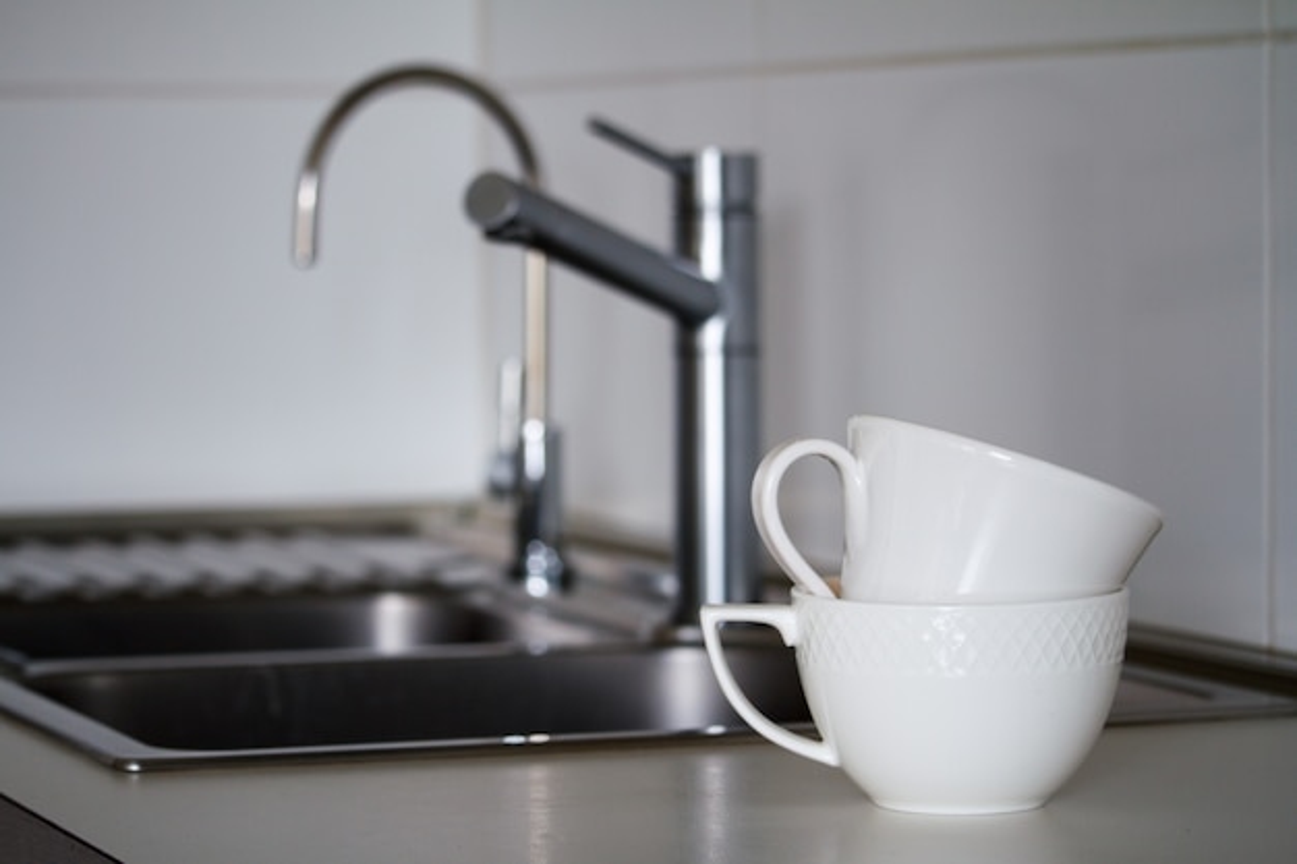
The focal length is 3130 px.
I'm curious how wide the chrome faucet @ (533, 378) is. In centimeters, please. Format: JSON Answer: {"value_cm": 12.5}
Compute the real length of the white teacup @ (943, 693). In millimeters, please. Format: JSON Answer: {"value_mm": 113}
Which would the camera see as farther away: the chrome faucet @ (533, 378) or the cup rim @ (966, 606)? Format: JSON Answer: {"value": "chrome faucet"}
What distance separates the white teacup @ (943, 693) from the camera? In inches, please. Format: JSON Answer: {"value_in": 35.4}
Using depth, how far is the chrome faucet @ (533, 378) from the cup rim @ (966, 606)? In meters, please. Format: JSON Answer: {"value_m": 0.738}
